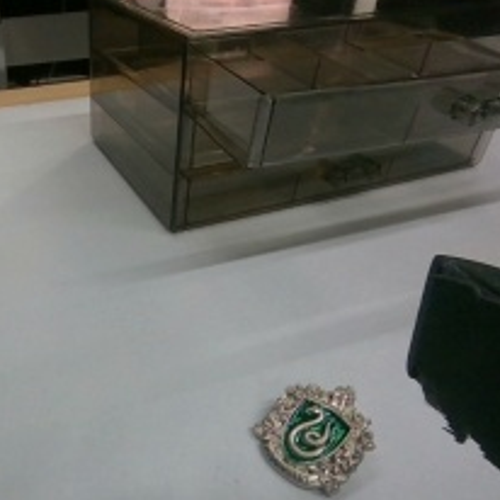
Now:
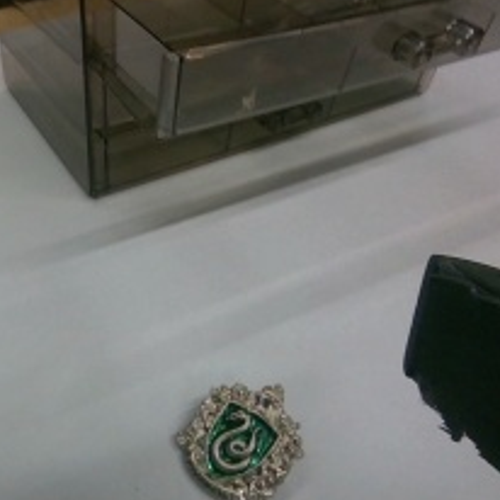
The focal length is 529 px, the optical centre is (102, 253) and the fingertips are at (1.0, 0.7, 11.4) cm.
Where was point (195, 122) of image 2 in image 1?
[279, 159]
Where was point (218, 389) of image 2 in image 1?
[294, 388]
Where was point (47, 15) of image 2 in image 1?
[146, 75]
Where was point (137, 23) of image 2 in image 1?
[233, 75]
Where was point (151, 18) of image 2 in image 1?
[244, 74]
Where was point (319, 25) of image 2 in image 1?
[387, 83]
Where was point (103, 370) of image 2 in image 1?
[184, 370]
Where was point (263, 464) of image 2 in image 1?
[336, 453]
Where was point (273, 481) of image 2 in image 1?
[346, 468]
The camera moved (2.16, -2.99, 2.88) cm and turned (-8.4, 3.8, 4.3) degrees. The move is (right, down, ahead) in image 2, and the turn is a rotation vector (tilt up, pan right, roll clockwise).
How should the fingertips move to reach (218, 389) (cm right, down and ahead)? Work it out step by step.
Same point in image 1: (294, 388)
Lens distortion: small
With the camera's turn undone = (294, 388) rotated by (8.4, -3.8, -4.3) degrees = (257, 293)
Disparity in y = 293 - 389 = -96 px
Pixels from centre = 293 - 253 = 40 px
Depth = (focal length * move down - pixels from centre * move ahead) / disparity = (529 * (-2.99) - 40 * 2.88) / (-96) = (-1581.71 - 115.2) / (-96) = -1696.91 / (-96) = 17.7 cm
Right of the camera = (x - centre x) * depth / focal length = (218 - 102) * 17.7 / 529 = 3.9 cm
Down from the camera = (y - centre y) * depth / focal length = (389 - 253) * 17.7 / 529 = 4.6 cm
Offset = (right, down, depth) - fingertips = (3.9, 4.6, 17.7) - (1.0, 0.7, 11.4) = (2.9, 3.9, 6.3) cm
Between the fingers? no
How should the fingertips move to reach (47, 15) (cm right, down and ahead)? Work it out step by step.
Same point in image 1: (146, 75)
Lens distortion: small
With the camera's turn undone = (146, 75) rotated by (8.4, -3.8, -4.3) degrees = (95, -18)
Disparity in x = 95 - 47 = 48 px
Pixels from centre = 95 - 102 = -7 px
Depth = (focal length * move right - pixels from centre * move ahead) / disparity = (529 * 2.16 - (-7) * 2.88) / 48 = (1142.64 - (-20.16)) / 48 = 1162.8 / 48 = 24.2 cm
Right of the camera = (x - centre x) * depth / focal length = (47 - 102) * 24.2 / 529 = -2.5 cm
Down from the camera = (y - centre y) * depth / focal length = (15 - 253) * 24.2 / 529 = -10.9 cm
Offset = (right, down, depth) - fingertips = (-2.5, -10.9, 24.2) - (1.0, 0.7, 11.4) = (-3.5, -11.6, 12.8) cm
Between the fingers? no
